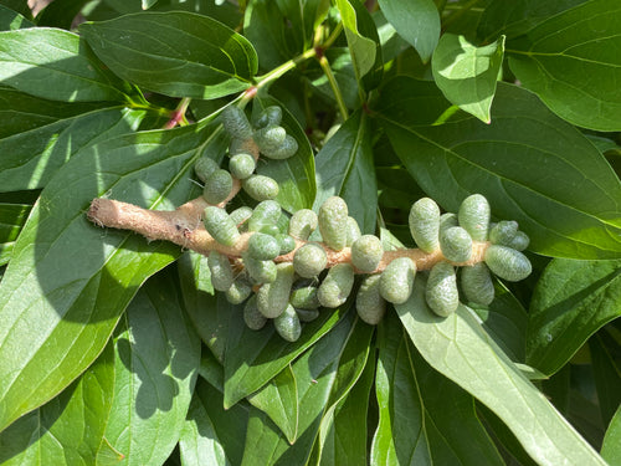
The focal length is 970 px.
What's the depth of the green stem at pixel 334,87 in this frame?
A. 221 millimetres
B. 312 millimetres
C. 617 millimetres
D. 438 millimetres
D

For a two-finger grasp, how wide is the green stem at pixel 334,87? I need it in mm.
3 millimetres

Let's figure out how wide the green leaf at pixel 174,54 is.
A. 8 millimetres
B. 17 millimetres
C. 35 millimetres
C

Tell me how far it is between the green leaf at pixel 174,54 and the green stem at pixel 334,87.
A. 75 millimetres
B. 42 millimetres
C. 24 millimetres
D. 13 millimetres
A

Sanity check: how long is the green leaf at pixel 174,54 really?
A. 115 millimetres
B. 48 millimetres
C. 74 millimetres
C

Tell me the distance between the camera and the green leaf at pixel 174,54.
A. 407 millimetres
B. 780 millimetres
A

